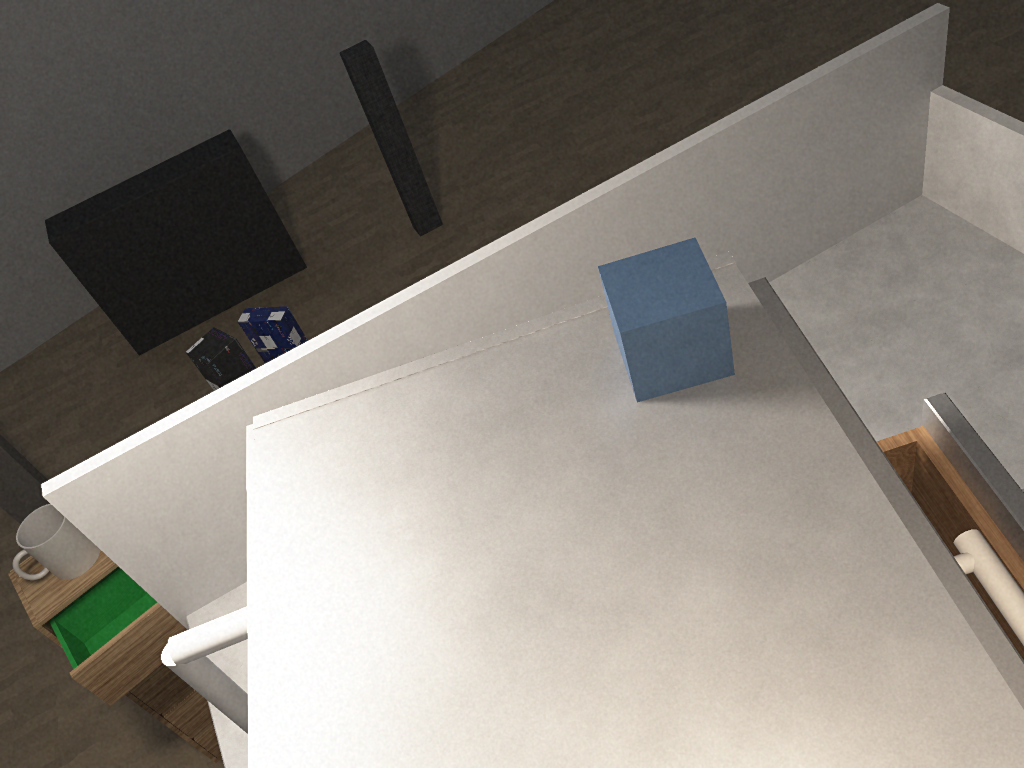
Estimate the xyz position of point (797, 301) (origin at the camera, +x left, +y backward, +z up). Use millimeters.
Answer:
(-394, -1263, 114)

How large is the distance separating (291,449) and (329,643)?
0.101m

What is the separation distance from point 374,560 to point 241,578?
2.943 ft

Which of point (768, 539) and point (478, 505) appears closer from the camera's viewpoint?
point (768, 539)

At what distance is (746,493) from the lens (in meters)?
0.326

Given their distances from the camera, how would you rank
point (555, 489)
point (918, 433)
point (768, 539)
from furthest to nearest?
point (918, 433), point (555, 489), point (768, 539)

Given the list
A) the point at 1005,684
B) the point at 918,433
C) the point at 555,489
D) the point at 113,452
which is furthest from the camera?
the point at 113,452

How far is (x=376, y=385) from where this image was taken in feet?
1.354

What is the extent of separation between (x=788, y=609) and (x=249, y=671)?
7.47 inches

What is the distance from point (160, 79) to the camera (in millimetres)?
3162

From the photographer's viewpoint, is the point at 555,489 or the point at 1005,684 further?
the point at 555,489

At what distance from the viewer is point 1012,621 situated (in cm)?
33.7

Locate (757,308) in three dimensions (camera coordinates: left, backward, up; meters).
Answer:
(-0.103, -0.385, 0.032)

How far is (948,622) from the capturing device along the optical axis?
0.278m

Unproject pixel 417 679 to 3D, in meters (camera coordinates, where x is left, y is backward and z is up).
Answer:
(0.032, -0.311, -0.100)

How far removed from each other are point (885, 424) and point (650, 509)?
85.9 cm

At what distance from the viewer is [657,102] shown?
10.933 feet

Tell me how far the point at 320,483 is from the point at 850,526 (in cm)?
20.8

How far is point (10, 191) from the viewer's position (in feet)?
9.900

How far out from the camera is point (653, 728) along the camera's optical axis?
0.280 m

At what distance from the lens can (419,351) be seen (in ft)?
3.562

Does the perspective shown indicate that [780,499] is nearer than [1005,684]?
No

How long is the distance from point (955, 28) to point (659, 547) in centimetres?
345.5
